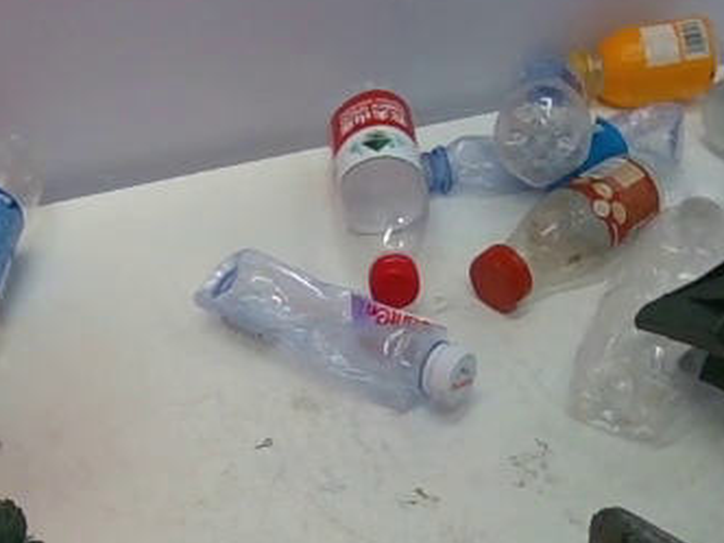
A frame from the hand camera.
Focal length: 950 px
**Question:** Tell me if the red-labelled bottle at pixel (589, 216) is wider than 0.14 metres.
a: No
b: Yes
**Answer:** a

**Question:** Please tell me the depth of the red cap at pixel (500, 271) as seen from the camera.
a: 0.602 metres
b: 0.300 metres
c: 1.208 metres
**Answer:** a

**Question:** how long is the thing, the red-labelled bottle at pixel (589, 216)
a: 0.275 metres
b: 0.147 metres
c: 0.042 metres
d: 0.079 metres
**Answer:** b

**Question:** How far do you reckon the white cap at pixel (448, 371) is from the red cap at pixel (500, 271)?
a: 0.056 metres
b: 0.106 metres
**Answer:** b

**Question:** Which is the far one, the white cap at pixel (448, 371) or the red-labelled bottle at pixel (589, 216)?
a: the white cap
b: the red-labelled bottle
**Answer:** b

